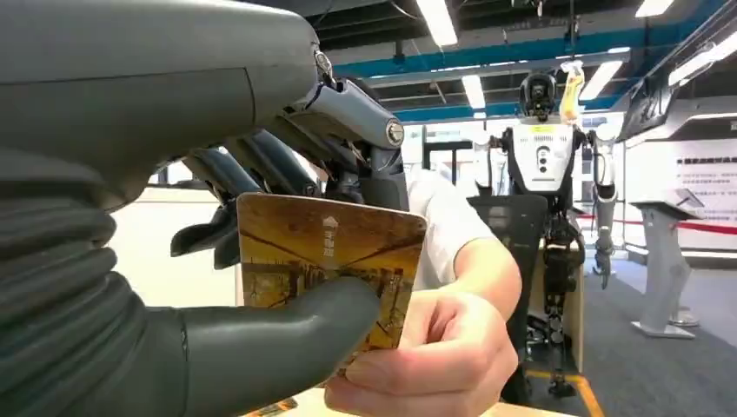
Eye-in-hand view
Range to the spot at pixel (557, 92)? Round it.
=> Relative to the camera, the spot at pixel (557, 92) sits at a depth of 1.7 meters.
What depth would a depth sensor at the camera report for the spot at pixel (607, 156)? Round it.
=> From where the picture was taken, the spot at pixel (607, 156) is about 1.6 meters away.
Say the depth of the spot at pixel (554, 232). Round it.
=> From the lens, the spot at pixel (554, 232) is about 1.8 meters away.
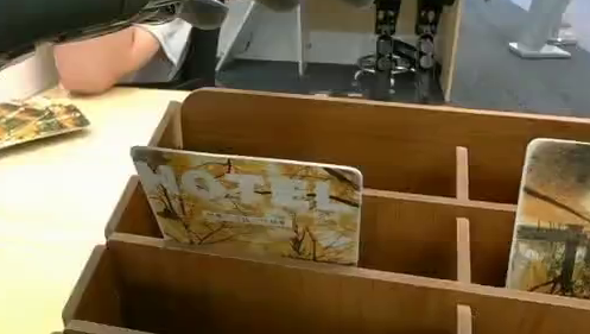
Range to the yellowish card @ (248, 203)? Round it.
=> Relative to the camera, the yellowish card @ (248, 203) sits at a depth of 0.1 meters.
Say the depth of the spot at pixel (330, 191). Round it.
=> From the lens, the spot at pixel (330, 191) is about 0.1 meters away.
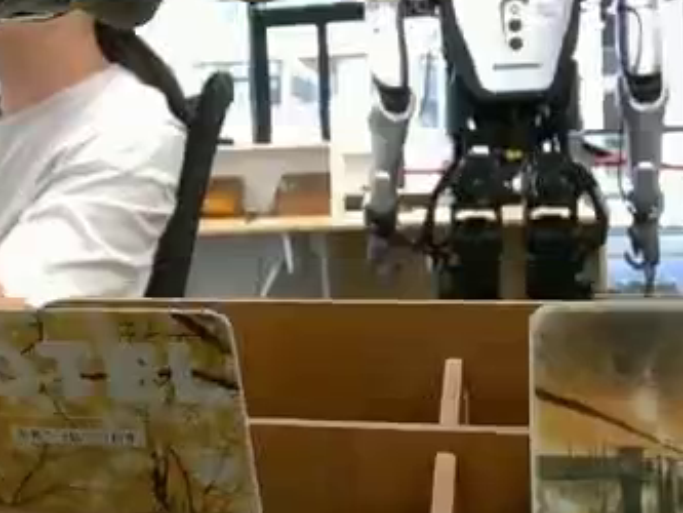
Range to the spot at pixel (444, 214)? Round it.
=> Relative to the camera, the spot at pixel (444, 214) sits at a depth of 2.0 meters.
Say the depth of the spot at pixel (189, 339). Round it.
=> From the lens, the spot at pixel (189, 339) is about 0.1 meters away.
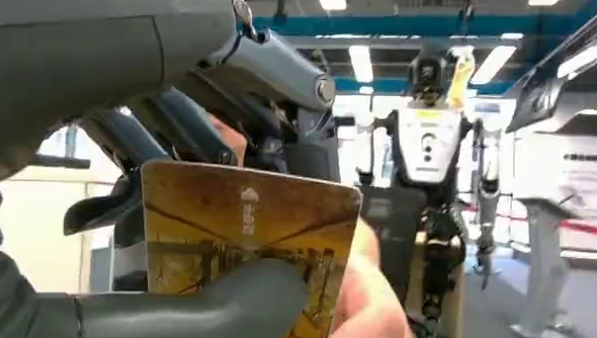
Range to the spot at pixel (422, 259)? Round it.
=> Relative to the camera, the spot at pixel (422, 259) sits at a depth of 2.0 meters.
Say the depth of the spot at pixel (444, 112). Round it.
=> From the lens, the spot at pixel (444, 112) is about 1.8 meters away.
